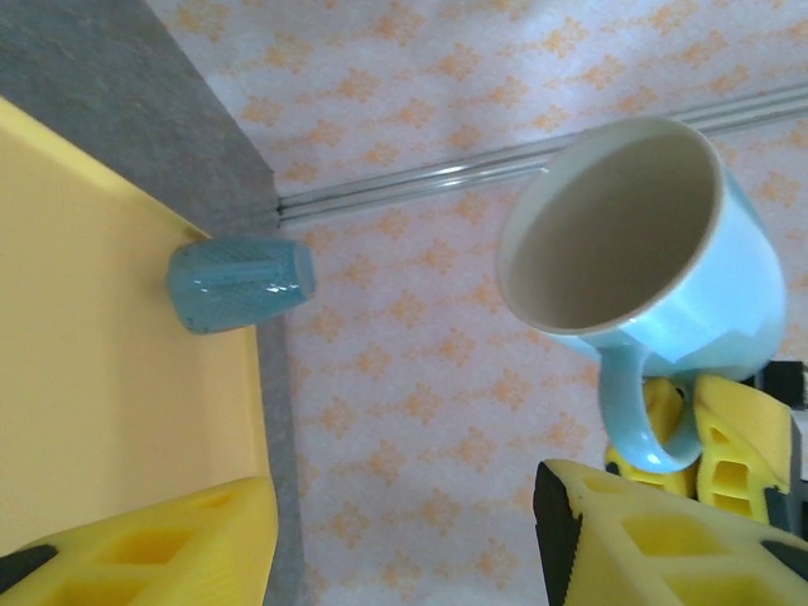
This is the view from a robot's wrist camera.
Question: Report x, y, z in cm for the light blue mug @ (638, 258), relative to the camera, with axes x forward, y left, z up.
Answer: 21.4, -10.4, 2.0

